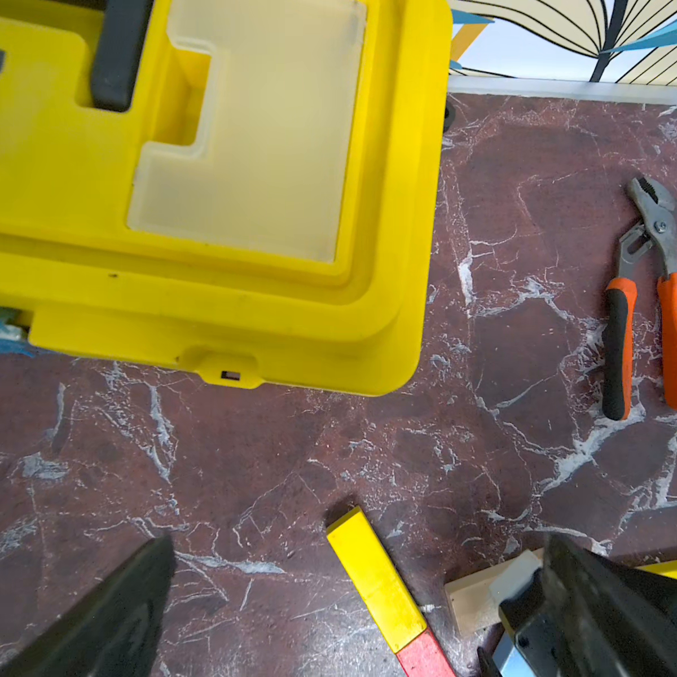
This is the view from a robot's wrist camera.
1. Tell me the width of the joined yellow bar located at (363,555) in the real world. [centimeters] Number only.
3.0
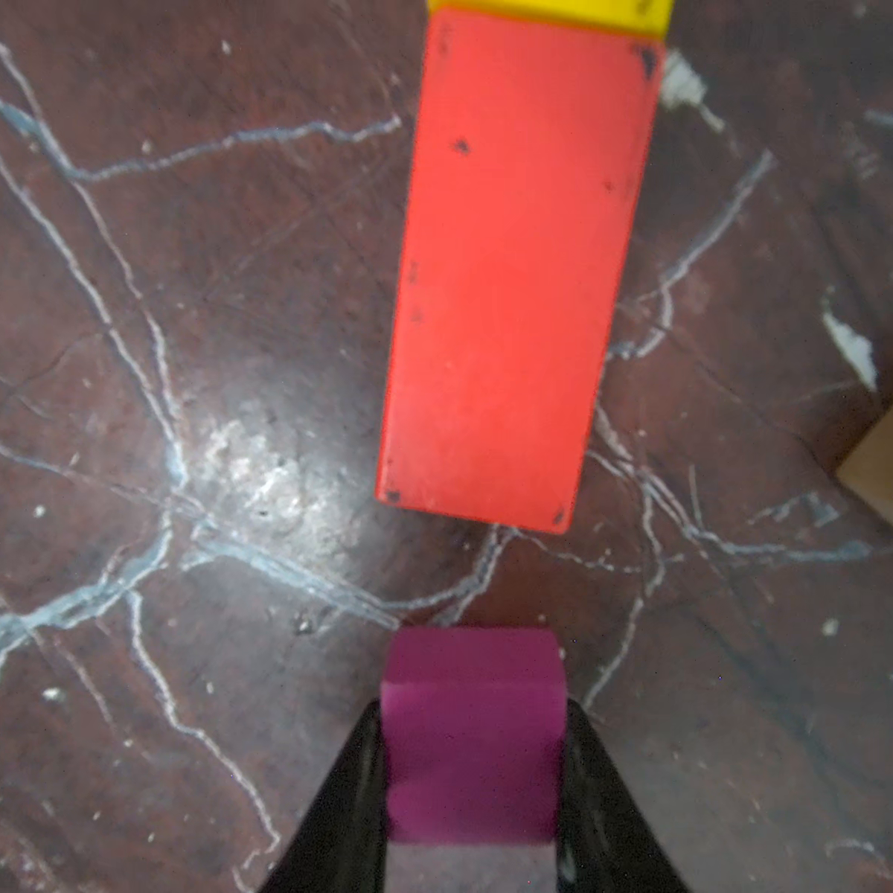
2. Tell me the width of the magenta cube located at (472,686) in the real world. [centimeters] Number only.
2.9
